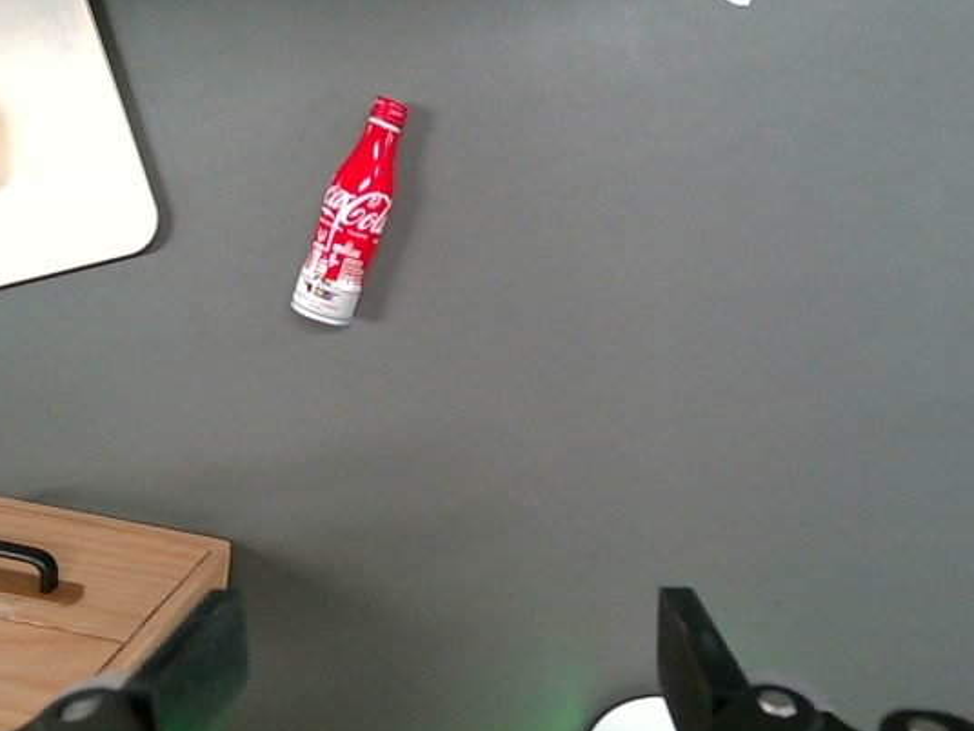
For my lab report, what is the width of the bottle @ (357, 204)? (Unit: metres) roughly 0.052 metres
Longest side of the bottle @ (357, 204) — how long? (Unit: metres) 0.190 metres.
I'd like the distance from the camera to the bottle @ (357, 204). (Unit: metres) Its depth is about 0.560 metres.
